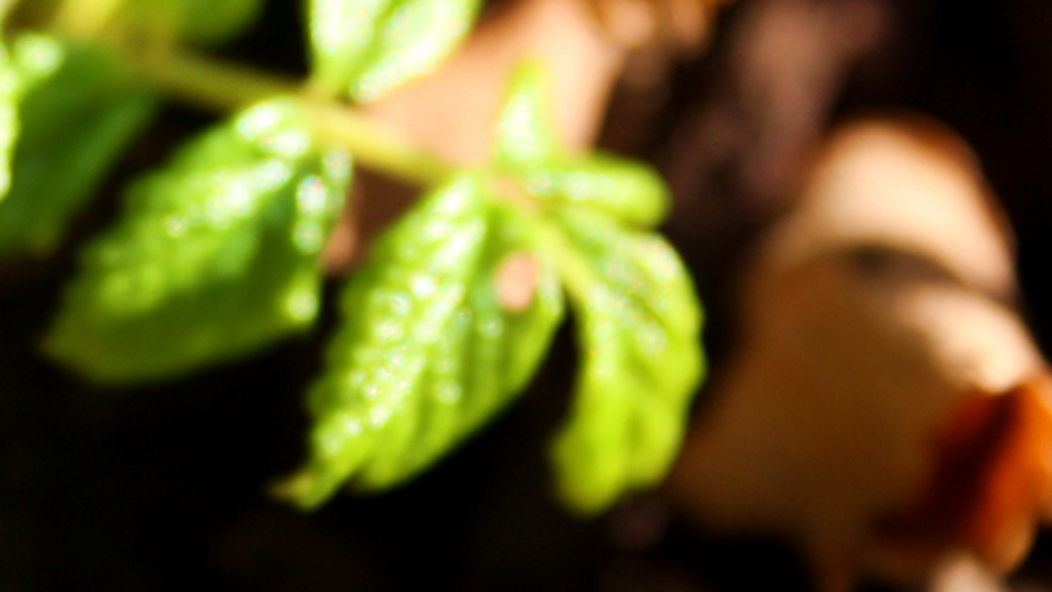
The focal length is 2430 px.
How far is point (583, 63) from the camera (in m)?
0.18
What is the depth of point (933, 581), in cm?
16.1
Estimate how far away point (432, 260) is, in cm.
14.0
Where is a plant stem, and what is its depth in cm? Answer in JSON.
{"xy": [311, 107], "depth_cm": 14.8}
